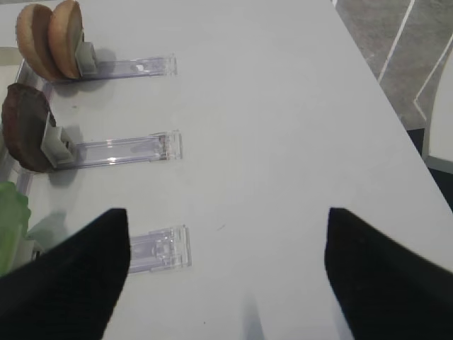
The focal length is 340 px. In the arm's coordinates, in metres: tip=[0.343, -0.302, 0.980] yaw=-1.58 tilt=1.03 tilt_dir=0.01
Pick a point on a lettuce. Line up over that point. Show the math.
Lettuce: at (10, 219)
Spot straight below the gripper: below the image
Error right in the image ≈ -0.178 m
Error up in the image ≈ 0.078 m
Image right, in the arm's axes = (cos(yaw), sin(yaw)) = (cos(-1.58), sin(-1.58)) = (-0.009, -1.000)
Image up, in the arm's axes = (-sin(yaw), cos(yaw)) = (1.000, -0.009)
Move = error right × image right + error up × image up = -0.178 × (-0.009, -1.000) + 0.078 × (1.000, -0.009) = (0.080, 0.177) m
Goal = tip + move = (0.343, -0.302) + (0.080, 0.177) = (0.423, -0.125) m
Distance to move = √(0.080² + 0.177²) = 0.194 m
Lined up to begin with (within 0.02 m)? 0.194 ≥ 0.02, so no
